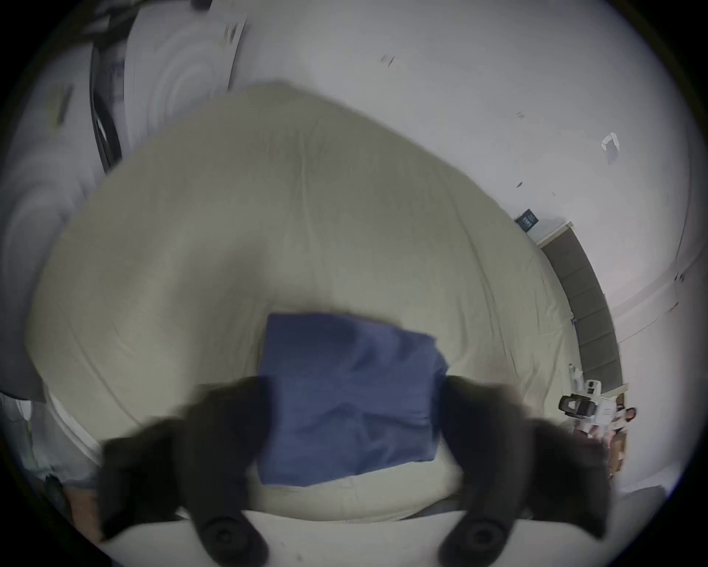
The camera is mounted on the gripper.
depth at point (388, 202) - 18.1 inches
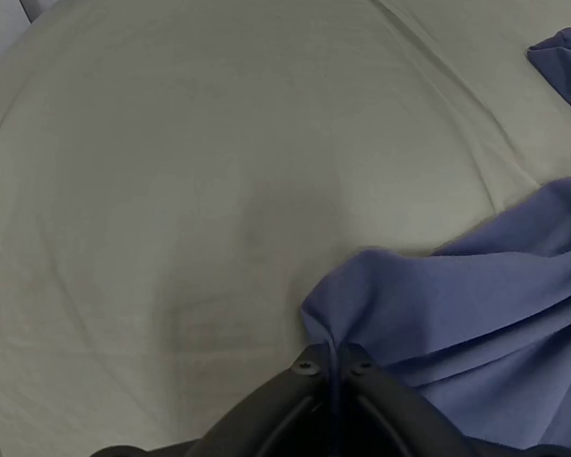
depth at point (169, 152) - 6.7 inches
